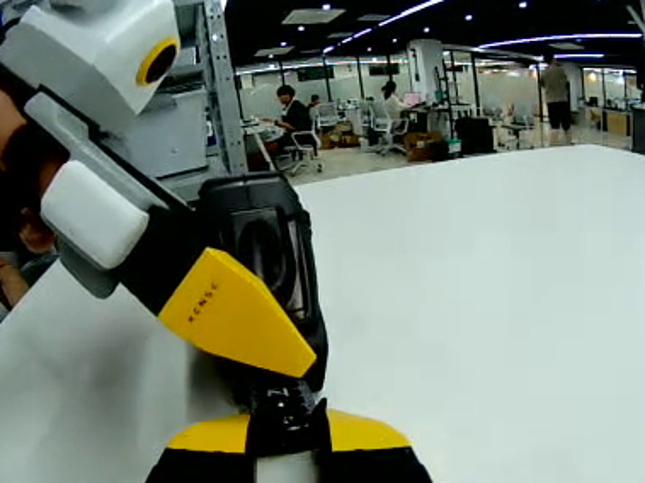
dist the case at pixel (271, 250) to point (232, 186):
3.2 centimeters
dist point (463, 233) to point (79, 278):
27.4 centimeters
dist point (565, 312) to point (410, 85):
594.3 centimeters
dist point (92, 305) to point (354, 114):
565.6 centimeters
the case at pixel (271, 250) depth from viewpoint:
13.3 centimeters
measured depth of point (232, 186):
14.2 centimeters
